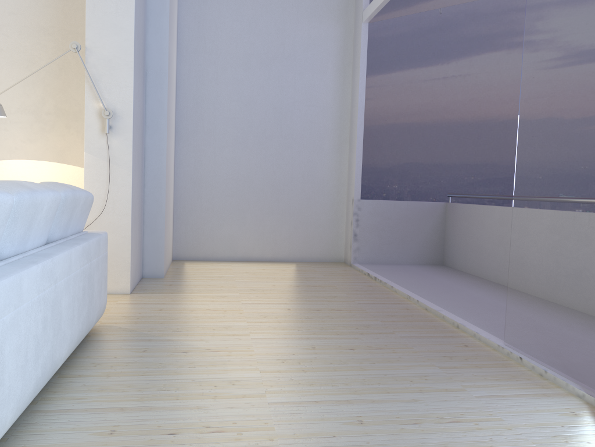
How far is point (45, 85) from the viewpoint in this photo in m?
4.47

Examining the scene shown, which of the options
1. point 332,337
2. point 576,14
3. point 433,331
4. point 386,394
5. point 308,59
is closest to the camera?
point 386,394

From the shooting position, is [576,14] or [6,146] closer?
[576,14]

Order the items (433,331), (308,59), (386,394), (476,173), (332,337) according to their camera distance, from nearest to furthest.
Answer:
(386,394), (332,337), (433,331), (308,59), (476,173)

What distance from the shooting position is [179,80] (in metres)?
5.79

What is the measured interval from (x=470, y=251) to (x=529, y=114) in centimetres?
296

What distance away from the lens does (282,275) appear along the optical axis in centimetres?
516

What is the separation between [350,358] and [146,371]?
1020 millimetres

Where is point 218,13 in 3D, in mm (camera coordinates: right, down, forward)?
(-895, -2364, 5814)

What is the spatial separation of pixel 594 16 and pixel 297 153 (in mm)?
4016

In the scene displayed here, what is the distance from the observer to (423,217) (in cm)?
605

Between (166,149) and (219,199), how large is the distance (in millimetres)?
1363

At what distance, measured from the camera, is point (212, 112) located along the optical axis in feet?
19.3

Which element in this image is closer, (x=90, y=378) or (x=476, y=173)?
(x=90, y=378)

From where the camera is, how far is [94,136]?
3899mm

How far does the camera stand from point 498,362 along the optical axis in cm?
270

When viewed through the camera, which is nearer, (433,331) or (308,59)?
(433,331)

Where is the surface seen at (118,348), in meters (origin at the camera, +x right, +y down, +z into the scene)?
(-0.94, 0.65, 2.71)

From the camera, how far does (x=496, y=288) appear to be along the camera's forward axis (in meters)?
4.66

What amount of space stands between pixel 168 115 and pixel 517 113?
5602 mm

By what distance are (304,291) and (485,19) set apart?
619 centimetres

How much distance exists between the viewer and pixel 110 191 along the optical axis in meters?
3.95

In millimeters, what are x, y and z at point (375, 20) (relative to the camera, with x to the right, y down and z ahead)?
(1511, -3945, 10038)
